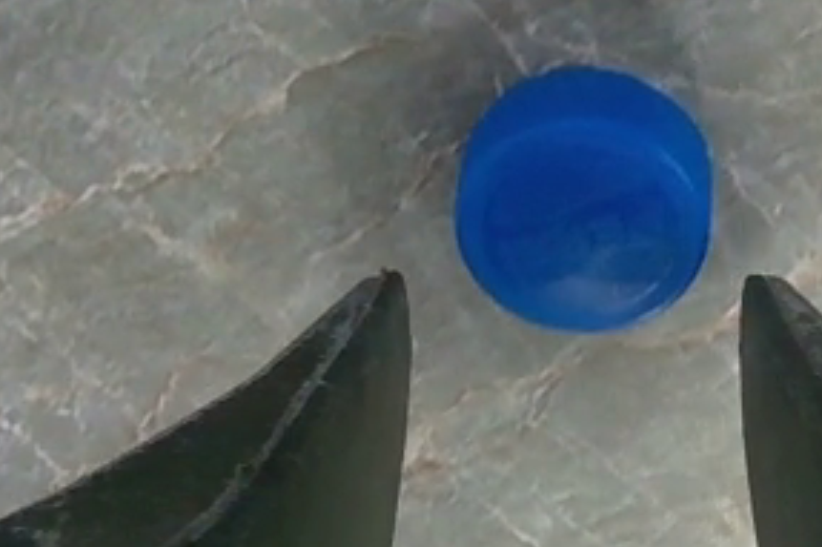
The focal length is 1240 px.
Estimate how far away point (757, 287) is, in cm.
14.3
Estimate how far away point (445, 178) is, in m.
0.152
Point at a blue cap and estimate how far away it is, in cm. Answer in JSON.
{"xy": [582, 210], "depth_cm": 13.8}
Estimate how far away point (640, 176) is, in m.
0.136
